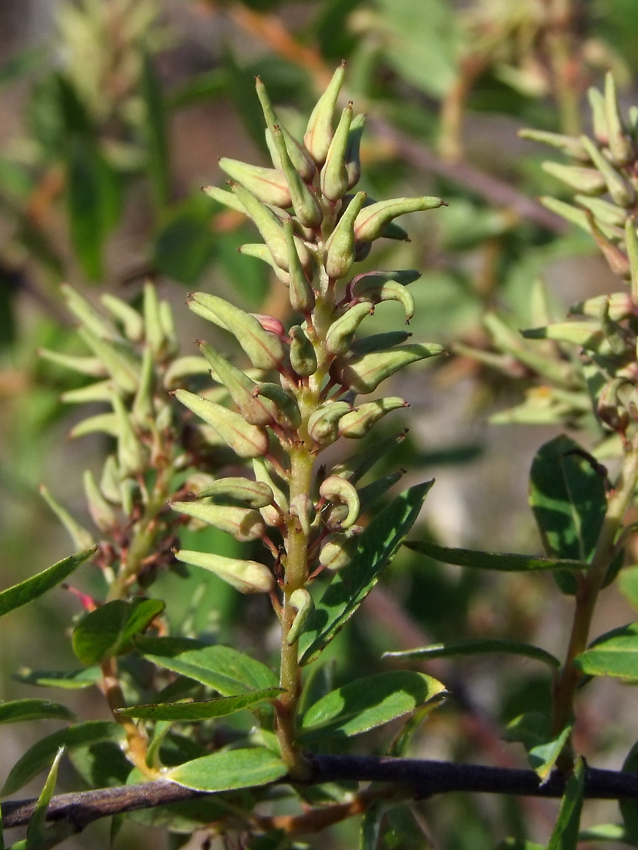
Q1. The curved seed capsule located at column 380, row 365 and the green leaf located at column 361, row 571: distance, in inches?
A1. 0.6 inches

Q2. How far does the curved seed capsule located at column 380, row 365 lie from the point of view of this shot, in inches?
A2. 3.8 inches

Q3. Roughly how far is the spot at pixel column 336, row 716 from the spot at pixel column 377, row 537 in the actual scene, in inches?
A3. 0.5 inches

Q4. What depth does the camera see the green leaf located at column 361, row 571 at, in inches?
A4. 4.0 inches

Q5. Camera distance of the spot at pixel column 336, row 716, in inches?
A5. 4.0 inches

